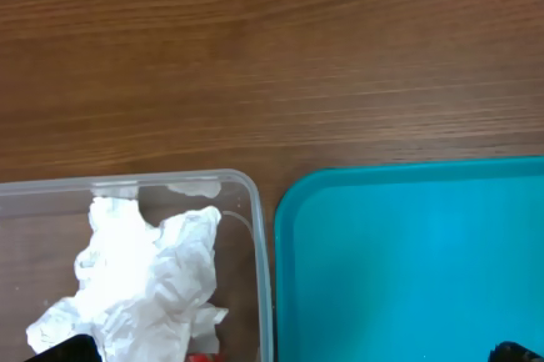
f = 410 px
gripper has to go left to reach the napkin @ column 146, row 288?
yes
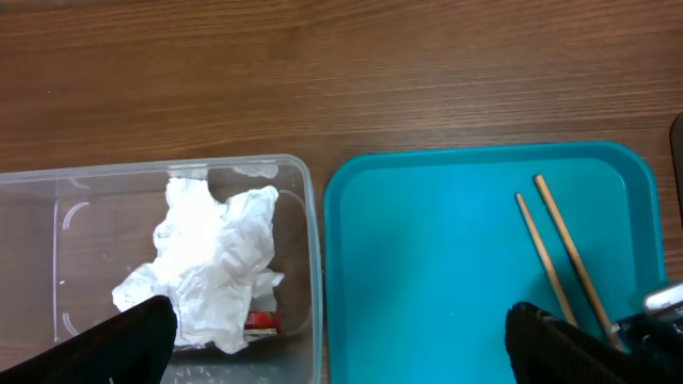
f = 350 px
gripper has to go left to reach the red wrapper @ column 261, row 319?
yes
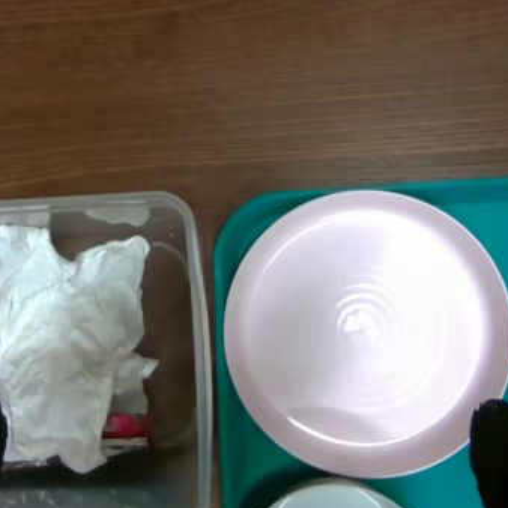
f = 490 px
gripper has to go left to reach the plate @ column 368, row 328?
no
